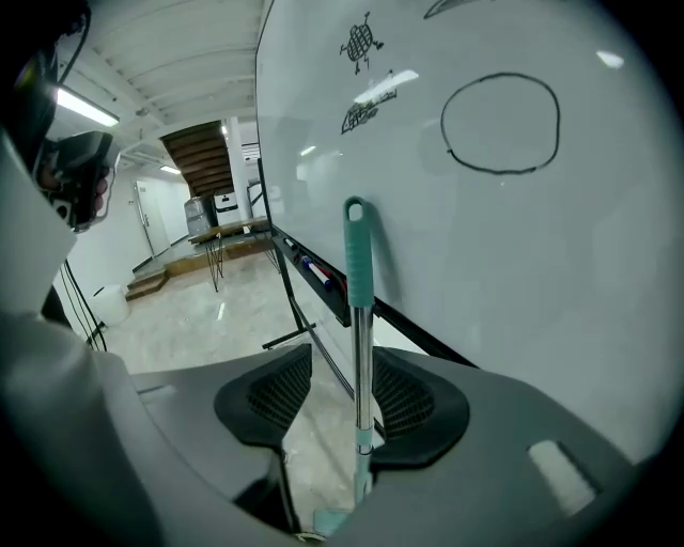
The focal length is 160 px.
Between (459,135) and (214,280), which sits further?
(214,280)

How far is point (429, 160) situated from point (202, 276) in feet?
10.282

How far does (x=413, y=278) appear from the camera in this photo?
11.8 centimetres

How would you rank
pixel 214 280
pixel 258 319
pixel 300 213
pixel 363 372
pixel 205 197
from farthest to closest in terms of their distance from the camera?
pixel 205 197 > pixel 214 280 > pixel 258 319 > pixel 300 213 > pixel 363 372

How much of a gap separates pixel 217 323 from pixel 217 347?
32.8 centimetres

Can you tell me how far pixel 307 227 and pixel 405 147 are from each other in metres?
0.235

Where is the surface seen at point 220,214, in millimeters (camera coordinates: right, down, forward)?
(-2652, -1082, 2917)

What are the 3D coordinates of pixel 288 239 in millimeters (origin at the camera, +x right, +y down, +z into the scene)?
(-151, -67, 428)

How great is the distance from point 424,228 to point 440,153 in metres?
0.046

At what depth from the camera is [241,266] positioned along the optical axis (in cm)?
235.0

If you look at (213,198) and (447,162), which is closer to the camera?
(447,162)

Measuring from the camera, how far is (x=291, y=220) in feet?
1.271

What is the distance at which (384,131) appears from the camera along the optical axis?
0.096 metres

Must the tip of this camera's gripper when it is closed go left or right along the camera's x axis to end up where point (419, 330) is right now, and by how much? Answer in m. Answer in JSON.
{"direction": "right", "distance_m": 0.073}

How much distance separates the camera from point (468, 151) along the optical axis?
0.058 m

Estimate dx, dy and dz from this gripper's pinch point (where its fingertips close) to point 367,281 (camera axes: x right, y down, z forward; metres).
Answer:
(0.027, -0.038, 0.027)

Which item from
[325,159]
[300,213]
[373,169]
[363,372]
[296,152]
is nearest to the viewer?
[373,169]

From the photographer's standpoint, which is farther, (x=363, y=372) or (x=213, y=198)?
(x=213, y=198)

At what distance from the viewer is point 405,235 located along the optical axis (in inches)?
4.44

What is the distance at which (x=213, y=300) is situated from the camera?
60.82 inches

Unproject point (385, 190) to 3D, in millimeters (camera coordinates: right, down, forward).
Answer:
(33, -57, 116)

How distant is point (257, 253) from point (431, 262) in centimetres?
323.3

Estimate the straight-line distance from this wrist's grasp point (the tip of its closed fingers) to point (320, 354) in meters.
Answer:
1.041

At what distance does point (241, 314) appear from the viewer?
52.87 inches

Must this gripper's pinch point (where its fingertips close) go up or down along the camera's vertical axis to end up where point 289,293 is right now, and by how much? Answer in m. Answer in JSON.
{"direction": "down", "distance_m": 0.121}

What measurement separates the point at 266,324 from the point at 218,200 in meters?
3.157

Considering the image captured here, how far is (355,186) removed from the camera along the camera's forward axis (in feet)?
0.472
